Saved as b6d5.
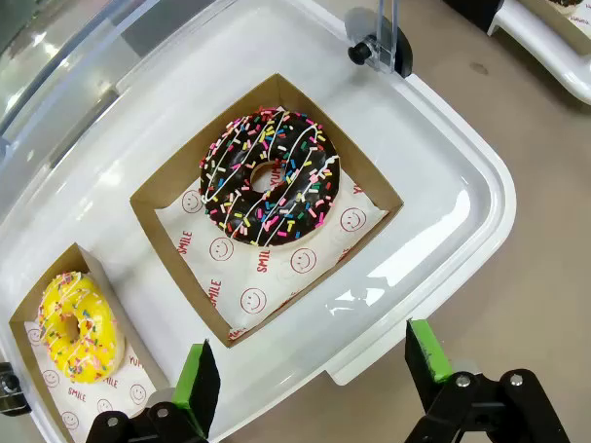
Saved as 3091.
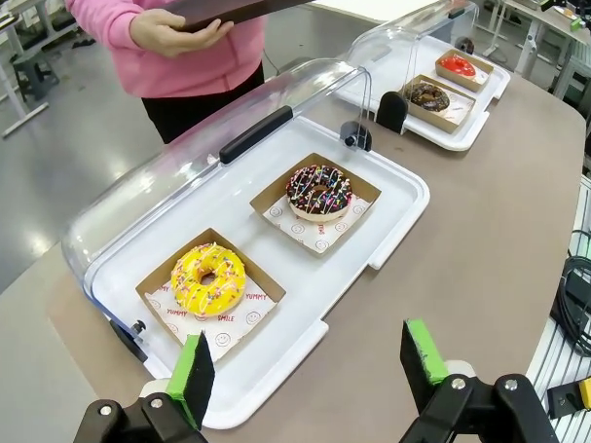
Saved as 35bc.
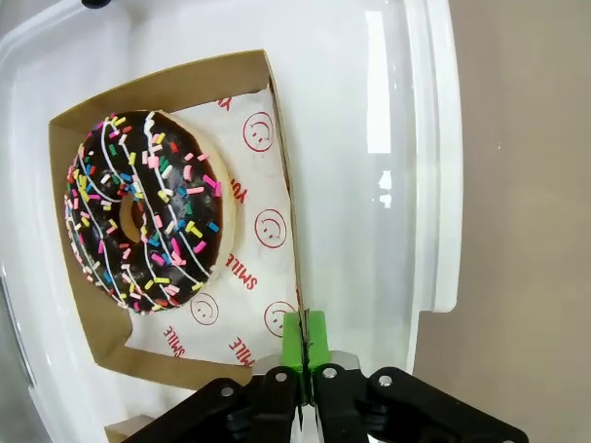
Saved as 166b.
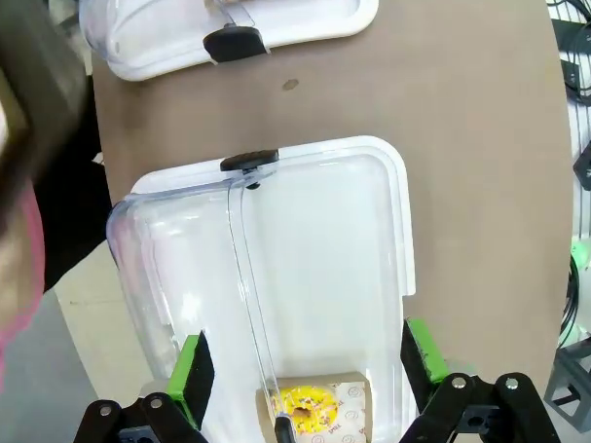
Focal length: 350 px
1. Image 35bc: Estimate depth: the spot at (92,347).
17.0 cm
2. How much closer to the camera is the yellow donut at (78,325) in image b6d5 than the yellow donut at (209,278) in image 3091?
20.1 cm
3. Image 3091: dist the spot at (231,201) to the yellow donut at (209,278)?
13.6 cm
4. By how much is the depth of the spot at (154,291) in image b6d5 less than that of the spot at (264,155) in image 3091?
32.7 cm
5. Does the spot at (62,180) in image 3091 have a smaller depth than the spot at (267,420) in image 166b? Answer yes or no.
No
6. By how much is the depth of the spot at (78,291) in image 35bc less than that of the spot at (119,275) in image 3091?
28.5 cm
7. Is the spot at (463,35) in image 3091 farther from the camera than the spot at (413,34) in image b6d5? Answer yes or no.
Yes
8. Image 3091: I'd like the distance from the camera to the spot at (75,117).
222.2 cm
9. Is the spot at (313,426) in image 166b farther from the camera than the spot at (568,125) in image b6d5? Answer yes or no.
Yes
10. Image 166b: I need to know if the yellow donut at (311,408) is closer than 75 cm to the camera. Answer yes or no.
Yes
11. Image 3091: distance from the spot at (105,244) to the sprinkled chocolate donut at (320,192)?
30.0 cm
